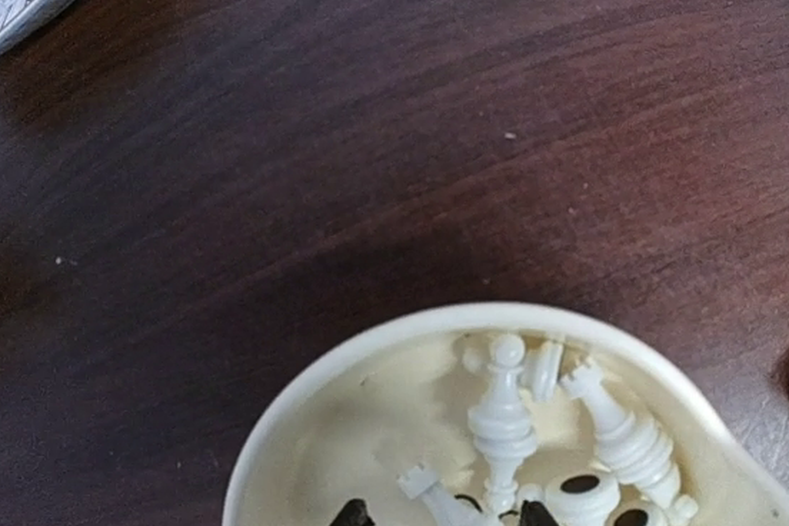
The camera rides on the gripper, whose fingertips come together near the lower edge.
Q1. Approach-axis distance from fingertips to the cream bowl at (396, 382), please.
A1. ~1.4 inches

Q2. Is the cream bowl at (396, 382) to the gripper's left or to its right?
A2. left

